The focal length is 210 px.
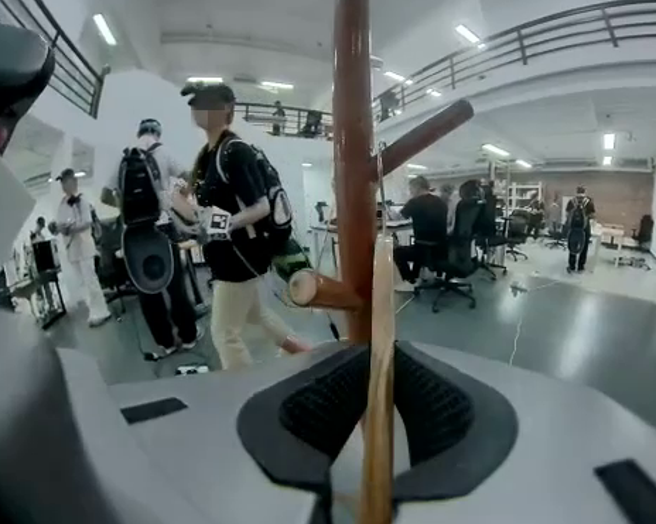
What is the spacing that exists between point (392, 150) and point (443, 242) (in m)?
1.969

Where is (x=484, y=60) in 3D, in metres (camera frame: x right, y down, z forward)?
(2.370, -3.324, 1.939)

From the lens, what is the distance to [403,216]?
2.086 m

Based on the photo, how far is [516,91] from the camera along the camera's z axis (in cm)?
161.1

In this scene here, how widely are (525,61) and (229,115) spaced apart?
3889 millimetres

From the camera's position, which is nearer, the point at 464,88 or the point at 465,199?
the point at 465,199

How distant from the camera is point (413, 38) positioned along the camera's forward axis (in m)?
2.948

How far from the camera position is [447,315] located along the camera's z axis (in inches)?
73.64

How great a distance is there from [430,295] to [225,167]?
2333 mm

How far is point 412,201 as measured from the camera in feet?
6.319

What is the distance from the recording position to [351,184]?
0.147 m

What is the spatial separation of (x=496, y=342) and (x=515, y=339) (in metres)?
0.182

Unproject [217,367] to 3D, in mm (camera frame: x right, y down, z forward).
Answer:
(-858, 799, 1549)

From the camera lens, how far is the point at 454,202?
1629mm

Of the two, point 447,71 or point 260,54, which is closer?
point 447,71

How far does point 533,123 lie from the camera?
6.746 feet

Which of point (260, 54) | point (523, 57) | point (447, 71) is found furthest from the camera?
point (260, 54)

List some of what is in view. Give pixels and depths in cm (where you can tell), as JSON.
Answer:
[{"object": "hanger", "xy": [378, 408]}, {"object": "stand pole", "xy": [354, 84], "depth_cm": 12.5}]
